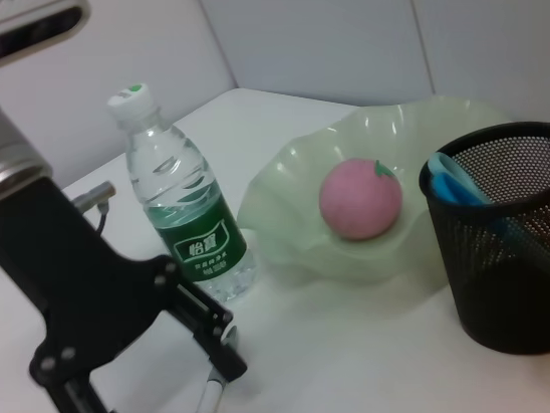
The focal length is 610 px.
**Would you mind estimating how wide the peach is? Tell me briefly.**
Just about 6.4 centimeters.

**Width of the bottle please. Tell me briefly.**
Probably around 5.8 centimeters.

**How long is the bottle at its longest point? Tell me briefly.**
Approximately 17.7 centimeters.

**Roughly how far is the bottle at (185, 223) from the fruit plate at (291, 207) in the actual scene? Tell me briefly.**
Straight line: 11.2 centimeters.

